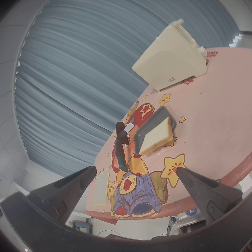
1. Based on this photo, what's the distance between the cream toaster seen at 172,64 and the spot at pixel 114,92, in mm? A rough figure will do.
898 mm
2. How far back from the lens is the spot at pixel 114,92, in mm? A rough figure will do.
1014 mm
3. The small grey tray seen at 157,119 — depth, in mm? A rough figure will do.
261 mm
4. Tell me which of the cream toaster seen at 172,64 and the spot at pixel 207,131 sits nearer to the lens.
the spot at pixel 207,131
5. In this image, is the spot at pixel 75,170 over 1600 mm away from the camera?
yes
